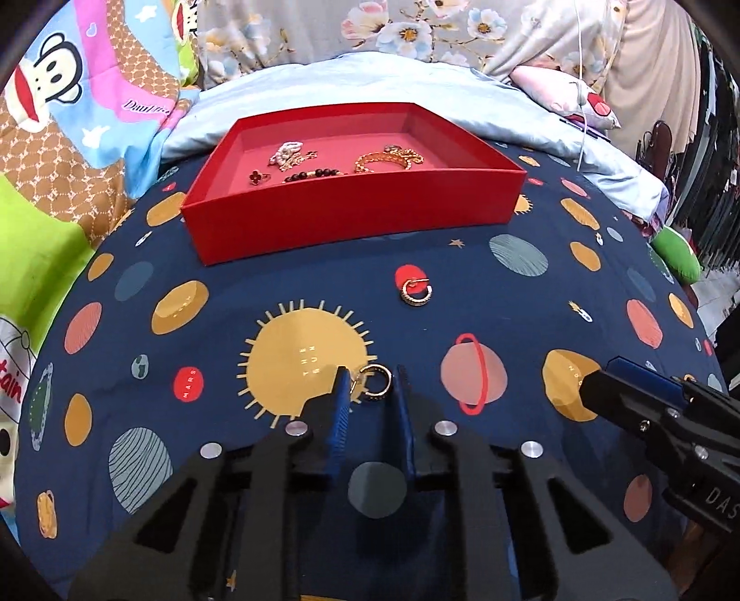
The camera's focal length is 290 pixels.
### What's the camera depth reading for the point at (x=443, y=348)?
14.0 cm

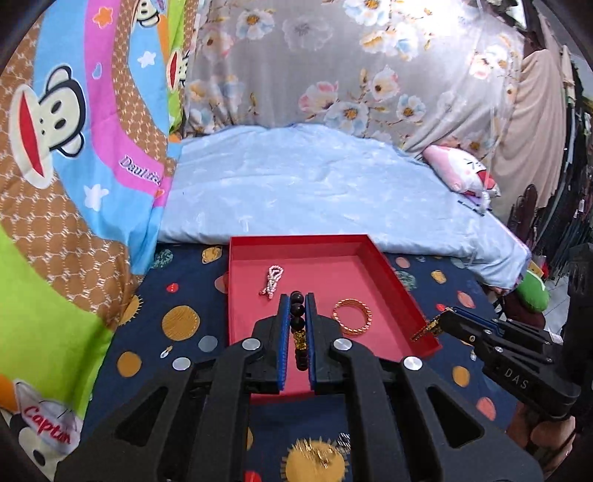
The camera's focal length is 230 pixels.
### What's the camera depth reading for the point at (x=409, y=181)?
79.9 cm

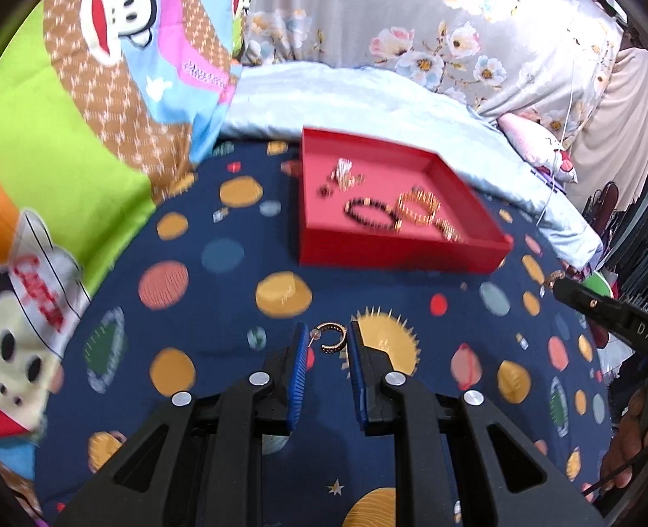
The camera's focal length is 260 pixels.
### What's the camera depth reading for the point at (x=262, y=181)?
31.9 cm

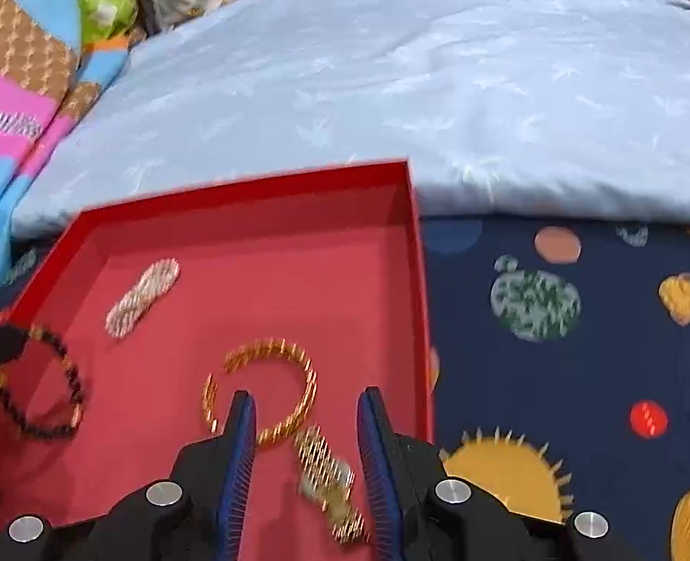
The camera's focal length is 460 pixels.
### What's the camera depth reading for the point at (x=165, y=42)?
72.2 cm

